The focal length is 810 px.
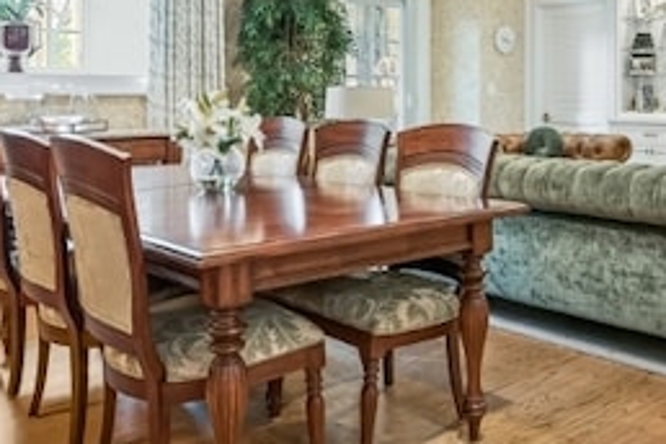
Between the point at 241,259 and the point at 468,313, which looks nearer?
the point at 241,259

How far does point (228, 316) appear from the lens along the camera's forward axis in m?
2.12

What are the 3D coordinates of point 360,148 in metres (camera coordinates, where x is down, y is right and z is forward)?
(-0.33, 0.13, 3.55)

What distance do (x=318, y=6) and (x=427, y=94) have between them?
260 centimetres

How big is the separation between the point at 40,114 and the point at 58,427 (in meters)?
2.75

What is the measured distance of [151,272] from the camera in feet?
9.51

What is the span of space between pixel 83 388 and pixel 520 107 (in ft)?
21.0

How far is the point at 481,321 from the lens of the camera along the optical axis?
105 inches

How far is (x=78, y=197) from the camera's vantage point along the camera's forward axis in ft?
7.60

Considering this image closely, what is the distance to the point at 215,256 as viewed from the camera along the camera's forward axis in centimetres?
201

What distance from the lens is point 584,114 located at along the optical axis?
7.84 meters

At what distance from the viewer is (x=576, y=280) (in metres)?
3.55

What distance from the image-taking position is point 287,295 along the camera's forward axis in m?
2.92

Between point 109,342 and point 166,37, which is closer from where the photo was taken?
point 109,342

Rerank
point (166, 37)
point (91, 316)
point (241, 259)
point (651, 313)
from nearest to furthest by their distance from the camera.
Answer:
1. point (241, 259)
2. point (91, 316)
3. point (651, 313)
4. point (166, 37)

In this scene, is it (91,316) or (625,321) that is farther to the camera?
(625,321)

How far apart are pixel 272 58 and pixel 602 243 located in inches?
114

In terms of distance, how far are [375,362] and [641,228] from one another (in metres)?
1.35

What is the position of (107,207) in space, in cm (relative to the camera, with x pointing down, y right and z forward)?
(-5, -55, 218)

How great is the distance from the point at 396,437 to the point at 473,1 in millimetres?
5798

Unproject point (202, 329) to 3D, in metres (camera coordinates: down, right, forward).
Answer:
(0.28, -0.34, 2.40)

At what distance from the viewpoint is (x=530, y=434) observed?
2759mm

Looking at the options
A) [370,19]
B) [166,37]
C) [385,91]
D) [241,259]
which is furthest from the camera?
[370,19]
